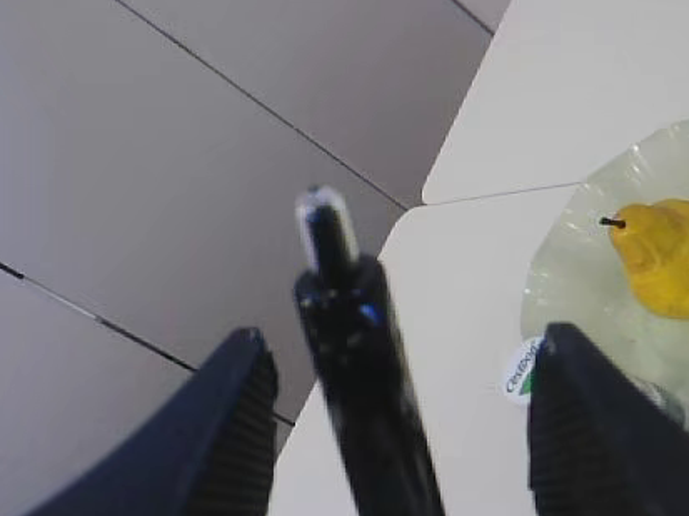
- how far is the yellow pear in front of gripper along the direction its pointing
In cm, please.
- Around 32.2 cm to go.
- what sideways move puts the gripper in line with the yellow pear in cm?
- From here, 17.2 cm right.
